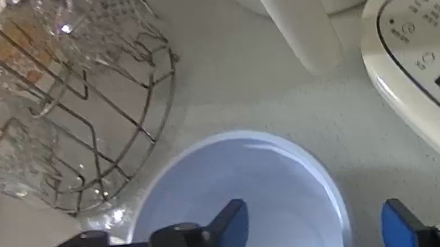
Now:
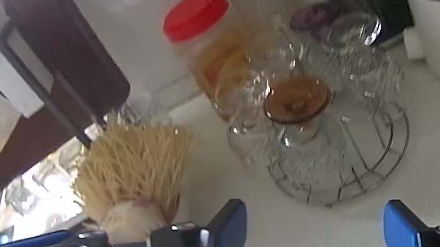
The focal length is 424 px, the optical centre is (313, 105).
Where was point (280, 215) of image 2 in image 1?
[33, 221]
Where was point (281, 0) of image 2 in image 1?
out of view
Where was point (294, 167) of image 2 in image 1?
out of view
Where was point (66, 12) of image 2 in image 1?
out of view
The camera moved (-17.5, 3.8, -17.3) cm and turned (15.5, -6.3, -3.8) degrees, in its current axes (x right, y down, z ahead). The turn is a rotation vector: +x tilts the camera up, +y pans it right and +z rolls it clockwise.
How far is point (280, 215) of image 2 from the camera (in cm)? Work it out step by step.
Same point in image 1: (33, 221)
Lens distortion: too large to triangulate
Depth by eye ~ 44.9 cm
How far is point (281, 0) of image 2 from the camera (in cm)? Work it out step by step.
Same point in image 1: out of view, so can't triangulate
Depth by eye ~ 53.4 cm
